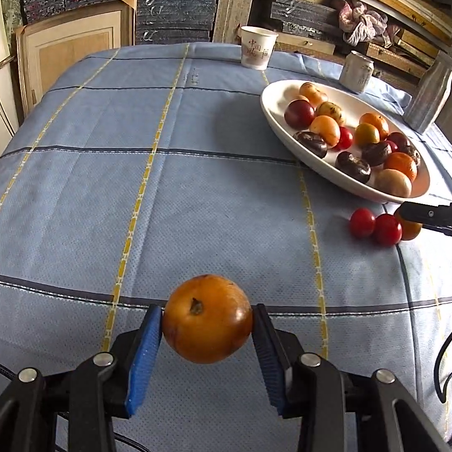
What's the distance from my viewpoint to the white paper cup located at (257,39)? About 13.9 inches from the camera.
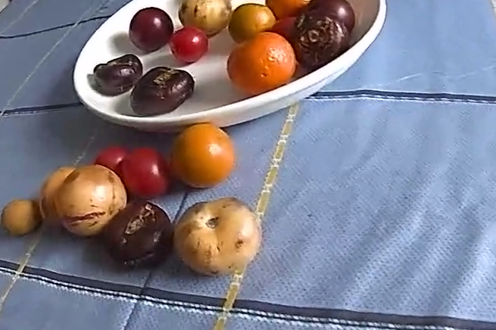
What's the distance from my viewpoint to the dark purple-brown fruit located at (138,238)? About 10.0 inches from the camera.
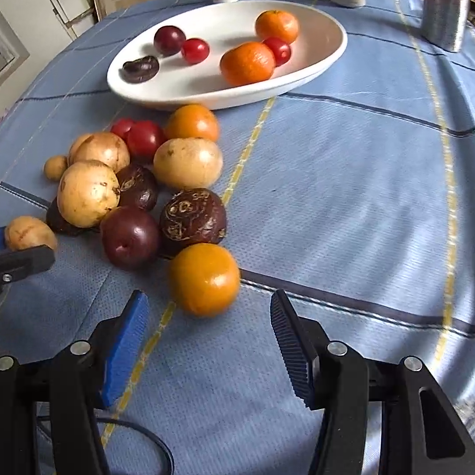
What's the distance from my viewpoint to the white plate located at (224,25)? About 11.5 inches from the camera.
